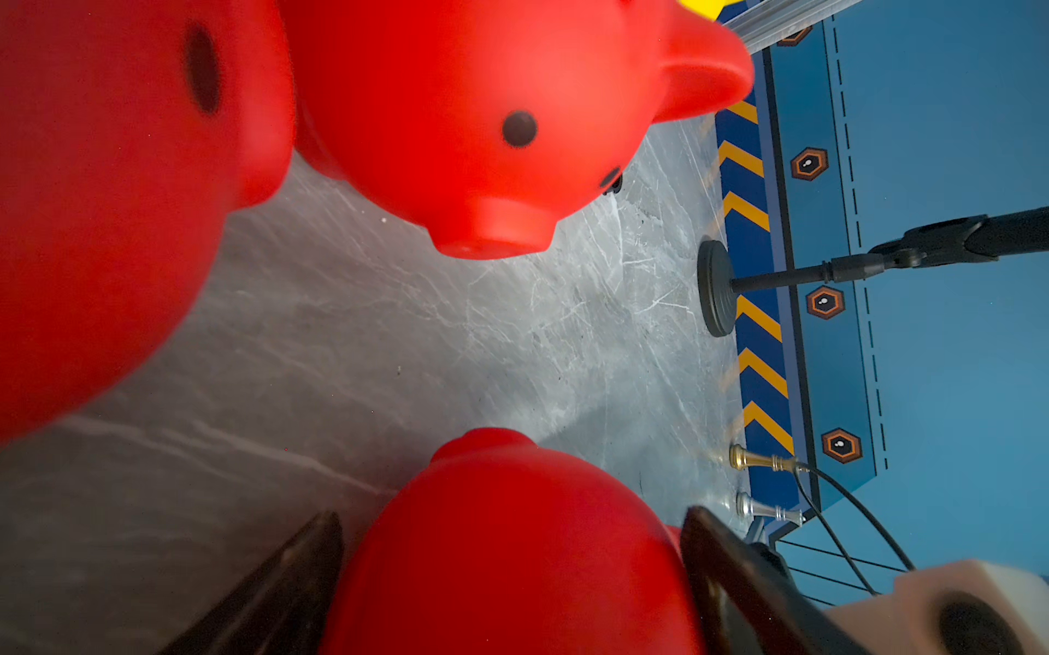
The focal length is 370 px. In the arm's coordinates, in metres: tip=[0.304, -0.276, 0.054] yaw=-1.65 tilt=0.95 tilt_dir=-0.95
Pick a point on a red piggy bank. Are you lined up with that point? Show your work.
Red piggy bank: pixel (482, 110)
Going straight down, the gripper lands at: (513, 529)
Gap right in the image ≈ -0.026 m
Gap up in the image ≈ 0.087 m
Image right, in the arm's axes = (cos(yaw), sin(yaw)) = (cos(-1.65), sin(-1.65)) = (-0.079, -0.997)
Image up, in the arm's axes = (-sin(yaw), cos(yaw)) = (0.997, -0.079)
Move = gap right · image right + gap up · image up = -0.026 · (-0.079, -0.997) + 0.087 · (0.997, -0.079) = (0.089, 0.019) m
Target = tip + move = (0.304, -0.276) + (0.089, 0.019) = (0.393, -0.257) m
Distance to move = √(0.089² + 0.019²) = 0.091 m
Lined up (within 0.02 m)? 0.091 ≥ 0.02, so no
